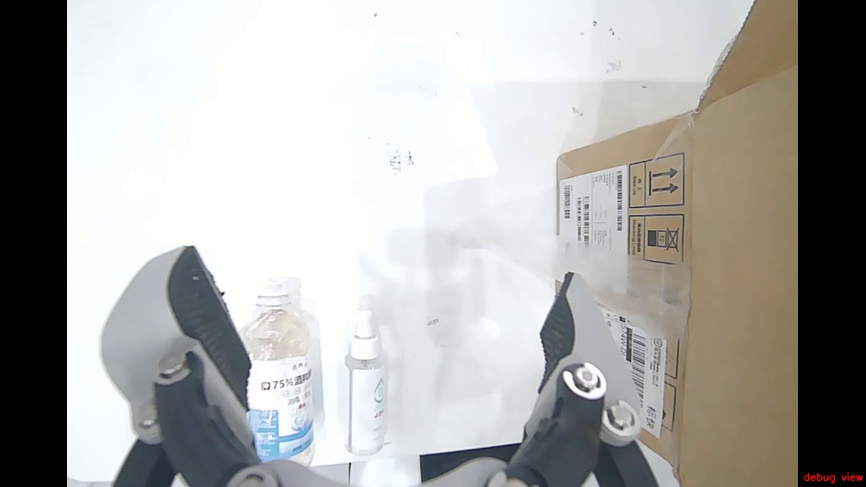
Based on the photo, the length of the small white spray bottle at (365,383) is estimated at 15.3 cm.
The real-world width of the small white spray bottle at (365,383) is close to 3.6 cm.
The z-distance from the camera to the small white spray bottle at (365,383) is 33.2 cm.
